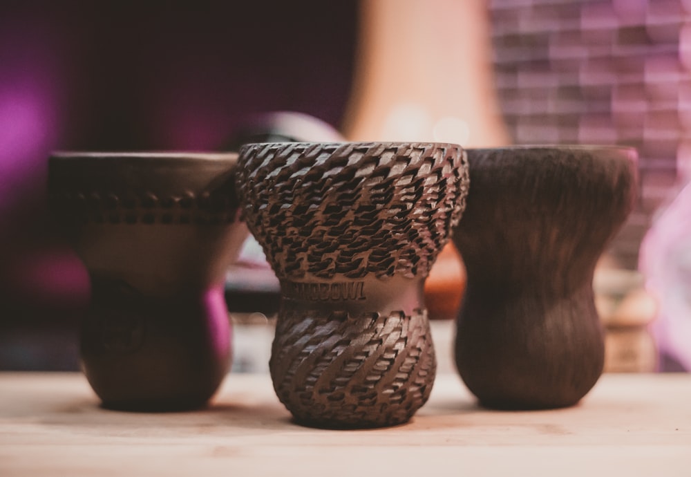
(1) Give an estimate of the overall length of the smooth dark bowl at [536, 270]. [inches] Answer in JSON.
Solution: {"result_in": 3.9}
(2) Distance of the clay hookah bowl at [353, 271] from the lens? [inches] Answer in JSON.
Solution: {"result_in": 16.9}
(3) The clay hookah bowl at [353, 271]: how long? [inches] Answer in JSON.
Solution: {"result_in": 3.9}
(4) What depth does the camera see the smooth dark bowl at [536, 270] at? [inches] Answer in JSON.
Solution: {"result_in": 18.7}
